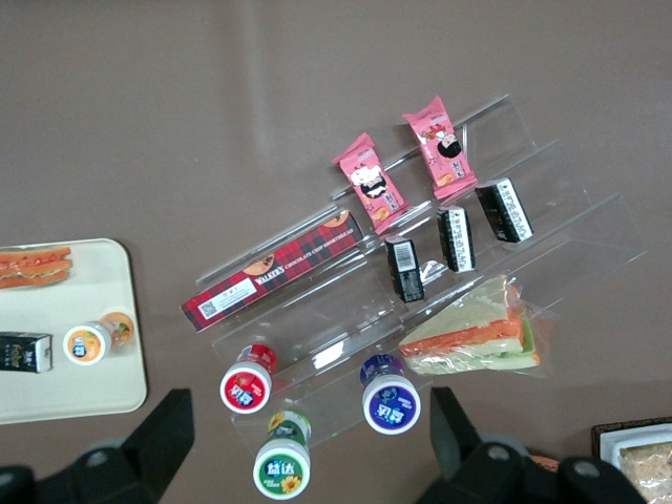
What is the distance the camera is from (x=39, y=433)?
61.9cm

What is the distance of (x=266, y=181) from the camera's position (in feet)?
1.941

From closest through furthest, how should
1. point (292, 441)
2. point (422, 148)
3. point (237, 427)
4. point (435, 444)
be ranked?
point (435, 444) < point (292, 441) < point (422, 148) < point (237, 427)

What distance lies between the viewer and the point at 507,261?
611 millimetres

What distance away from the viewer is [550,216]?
605 mm

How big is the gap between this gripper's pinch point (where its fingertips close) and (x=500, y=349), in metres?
0.273

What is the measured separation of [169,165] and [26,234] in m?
0.237

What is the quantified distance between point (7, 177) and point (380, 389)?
1.993 feet

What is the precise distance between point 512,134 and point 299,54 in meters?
0.331

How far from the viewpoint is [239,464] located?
2.076ft

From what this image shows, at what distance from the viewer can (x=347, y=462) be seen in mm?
636

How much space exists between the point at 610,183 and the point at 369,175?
1.231ft

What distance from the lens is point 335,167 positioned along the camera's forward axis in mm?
591

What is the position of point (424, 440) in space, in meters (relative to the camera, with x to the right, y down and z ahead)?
(0.133, 0.297, 0.636)

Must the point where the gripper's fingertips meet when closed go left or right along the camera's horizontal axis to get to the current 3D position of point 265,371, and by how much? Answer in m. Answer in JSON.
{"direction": "left", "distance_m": 0.076}

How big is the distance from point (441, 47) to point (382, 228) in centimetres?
27.9

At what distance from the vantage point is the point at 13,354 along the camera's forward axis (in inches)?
22.69

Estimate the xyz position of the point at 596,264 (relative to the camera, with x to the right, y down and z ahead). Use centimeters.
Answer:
(39.2, 1.8, 61.4)

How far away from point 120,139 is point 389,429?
0.533 metres

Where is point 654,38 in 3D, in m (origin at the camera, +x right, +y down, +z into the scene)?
(0.455, -0.311, 0.583)

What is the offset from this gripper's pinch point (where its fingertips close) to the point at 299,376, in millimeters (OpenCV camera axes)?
(-50, 129, 441)

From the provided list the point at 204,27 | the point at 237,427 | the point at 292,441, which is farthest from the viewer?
the point at 237,427

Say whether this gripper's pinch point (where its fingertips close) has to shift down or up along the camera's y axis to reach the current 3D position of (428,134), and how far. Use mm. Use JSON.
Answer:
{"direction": "up", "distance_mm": 207}

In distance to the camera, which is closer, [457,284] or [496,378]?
[457,284]

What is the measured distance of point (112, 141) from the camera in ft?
1.908

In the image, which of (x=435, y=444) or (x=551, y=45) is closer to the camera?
(x=435, y=444)
